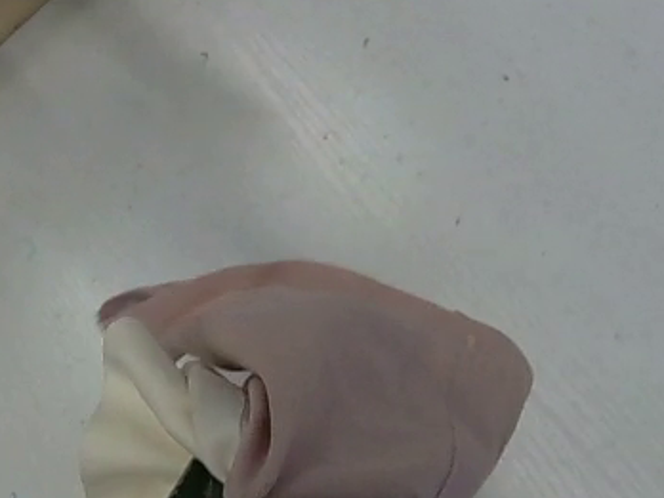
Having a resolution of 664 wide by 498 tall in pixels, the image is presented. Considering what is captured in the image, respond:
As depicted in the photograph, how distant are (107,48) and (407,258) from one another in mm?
215

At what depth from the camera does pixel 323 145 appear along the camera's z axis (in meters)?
0.400

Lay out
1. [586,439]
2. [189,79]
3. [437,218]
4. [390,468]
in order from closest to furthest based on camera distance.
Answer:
[390,468]
[586,439]
[437,218]
[189,79]

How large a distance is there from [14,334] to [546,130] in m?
0.303

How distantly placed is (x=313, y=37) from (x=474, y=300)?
164 millimetres

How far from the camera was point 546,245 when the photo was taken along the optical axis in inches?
14.51

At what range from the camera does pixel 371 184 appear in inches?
15.39

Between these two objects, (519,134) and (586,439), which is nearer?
(586,439)

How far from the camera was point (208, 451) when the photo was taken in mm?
125

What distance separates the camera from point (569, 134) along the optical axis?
37.8 cm

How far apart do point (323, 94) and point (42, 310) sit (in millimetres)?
195

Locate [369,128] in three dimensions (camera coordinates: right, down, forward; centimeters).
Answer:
(1.8, -6.0, 39.8)

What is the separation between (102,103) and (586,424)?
0.308 metres

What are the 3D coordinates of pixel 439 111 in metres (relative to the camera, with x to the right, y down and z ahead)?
(0.052, -0.067, 0.393)

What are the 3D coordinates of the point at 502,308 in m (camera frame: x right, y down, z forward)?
(0.080, 0.029, 0.366)

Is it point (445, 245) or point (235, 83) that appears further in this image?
point (235, 83)

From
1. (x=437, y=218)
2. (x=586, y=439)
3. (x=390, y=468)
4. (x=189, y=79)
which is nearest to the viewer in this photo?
(x=390, y=468)

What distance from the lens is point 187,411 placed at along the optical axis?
0.134 metres

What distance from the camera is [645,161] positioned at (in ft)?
1.212

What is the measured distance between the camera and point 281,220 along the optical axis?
39.5 cm

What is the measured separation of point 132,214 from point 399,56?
0.538 ft

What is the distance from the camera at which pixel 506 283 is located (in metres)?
0.368
